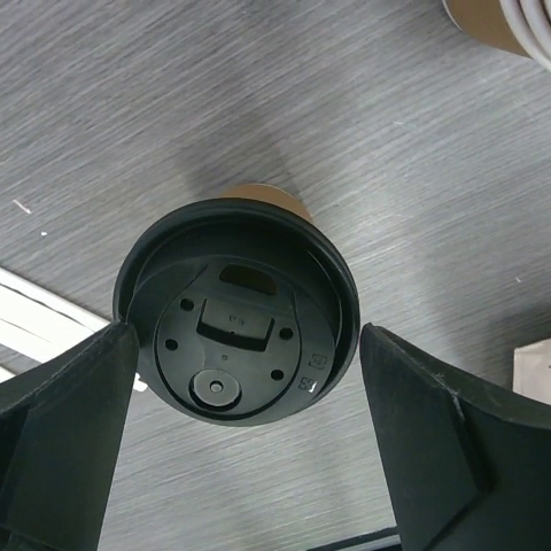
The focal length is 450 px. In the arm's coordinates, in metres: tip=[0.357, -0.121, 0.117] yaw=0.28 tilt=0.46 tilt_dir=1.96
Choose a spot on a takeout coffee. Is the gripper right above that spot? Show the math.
Takeout coffee: pixel (235, 270)
Where the gripper would land: (248, 333)
Gap right in the image ~ -0.004 m
Gap up in the image ~ 0.022 m
Image right, in the arm's axes = (cos(yaw), sin(yaw)) = (cos(0.28), sin(0.28)) = (0.961, 0.276)
Image up, in the arm's axes = (-sin(yaw), cos(yaw)) = (-0.276, 0.961)
Move = gap right * image right + gap up * image up = -0.004 * (0.961, 0.276) + 0.022 * (-0.276, 0.961) = (-0.010, 0.020) m
Target = tip + move = (0.357, -0.121) + (-0.010, 0.020) = (0.347, -0.101) m
Length of the move = sqrt((-0.010)**2 + 0.020**2) = 0.022 m
Lined up (within 0.02 m)? 0.022 >= 0.02, so no
